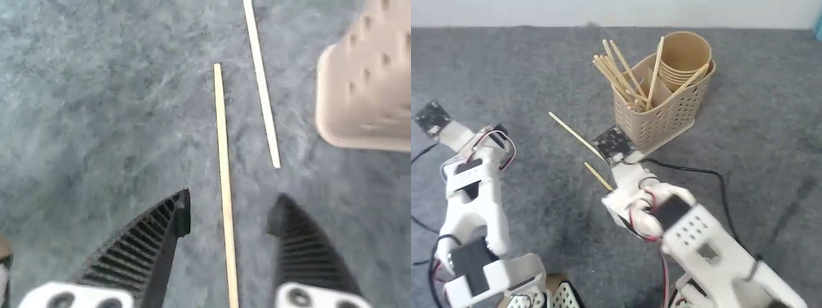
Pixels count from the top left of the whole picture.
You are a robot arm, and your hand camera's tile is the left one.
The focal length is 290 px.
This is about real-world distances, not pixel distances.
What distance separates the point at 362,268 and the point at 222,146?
12.0 centimetres

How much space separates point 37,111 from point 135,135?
73 millimetres

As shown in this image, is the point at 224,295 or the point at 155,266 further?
the point at 224,295

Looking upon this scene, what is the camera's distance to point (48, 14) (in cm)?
21.7

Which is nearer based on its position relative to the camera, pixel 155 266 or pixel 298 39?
pixel 155 266

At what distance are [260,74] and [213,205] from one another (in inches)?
3.86

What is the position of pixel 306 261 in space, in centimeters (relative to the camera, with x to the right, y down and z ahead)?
(2.9, 3.3, 8.9)

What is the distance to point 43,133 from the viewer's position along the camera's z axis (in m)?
0.206

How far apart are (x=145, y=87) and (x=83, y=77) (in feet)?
0.151

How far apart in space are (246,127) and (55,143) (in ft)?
0.444

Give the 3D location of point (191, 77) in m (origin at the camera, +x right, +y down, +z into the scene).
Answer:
(-0.014, -0.055, 0.208)

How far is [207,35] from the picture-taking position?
21.2 cm

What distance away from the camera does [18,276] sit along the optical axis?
194mm

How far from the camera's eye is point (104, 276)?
8.3 centimetres

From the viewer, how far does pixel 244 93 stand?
0.205 meters

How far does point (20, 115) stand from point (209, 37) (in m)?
0.148

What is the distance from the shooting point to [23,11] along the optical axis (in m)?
0.218

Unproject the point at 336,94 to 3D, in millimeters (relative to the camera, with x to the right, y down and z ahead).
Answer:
(78, -37, 182)

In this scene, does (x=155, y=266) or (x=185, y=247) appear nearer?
(x=155, y=266)

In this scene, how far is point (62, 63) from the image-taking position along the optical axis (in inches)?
8.35

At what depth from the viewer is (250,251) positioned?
190mm
